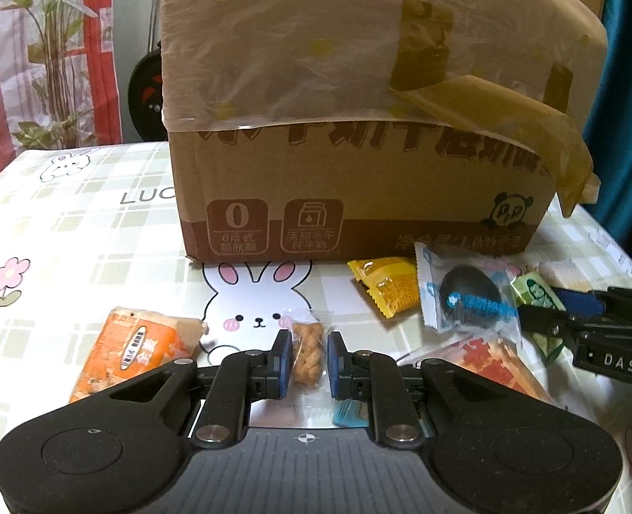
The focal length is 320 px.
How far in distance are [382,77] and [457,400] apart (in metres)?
0.139

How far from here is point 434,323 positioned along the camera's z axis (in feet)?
0.561

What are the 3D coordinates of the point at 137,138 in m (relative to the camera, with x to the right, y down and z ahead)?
(-0.751, -0.507, 1.144)

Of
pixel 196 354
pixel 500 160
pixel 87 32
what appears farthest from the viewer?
pixel 87 32

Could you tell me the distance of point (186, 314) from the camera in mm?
179

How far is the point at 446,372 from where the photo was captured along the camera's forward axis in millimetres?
86

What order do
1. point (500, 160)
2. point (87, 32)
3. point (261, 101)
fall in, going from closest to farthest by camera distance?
point (261, 101)
point (500, 160)
point (87, 32)

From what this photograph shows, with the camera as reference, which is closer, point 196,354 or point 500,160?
point 196,354

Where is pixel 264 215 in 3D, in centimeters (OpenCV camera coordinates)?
(-3.0, -2.4, 18.5)

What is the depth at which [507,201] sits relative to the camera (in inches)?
8.29

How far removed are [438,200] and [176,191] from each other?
0.162 m

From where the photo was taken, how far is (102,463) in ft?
0.136

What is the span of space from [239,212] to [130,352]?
98 millimetres

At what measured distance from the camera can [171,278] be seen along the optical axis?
0.197m

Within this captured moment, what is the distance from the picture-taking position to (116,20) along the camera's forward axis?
2.804ft

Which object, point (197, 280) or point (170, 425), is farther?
point (197, 280)

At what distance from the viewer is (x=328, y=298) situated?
0.203 meters

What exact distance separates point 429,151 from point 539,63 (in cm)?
9.9

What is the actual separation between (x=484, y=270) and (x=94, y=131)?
102.1cm

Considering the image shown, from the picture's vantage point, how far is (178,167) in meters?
0.153

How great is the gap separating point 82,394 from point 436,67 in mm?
229

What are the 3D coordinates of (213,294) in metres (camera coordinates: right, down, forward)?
(-0.064, 0.023, 0.194)

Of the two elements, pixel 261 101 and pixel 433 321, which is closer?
pixel 261 101
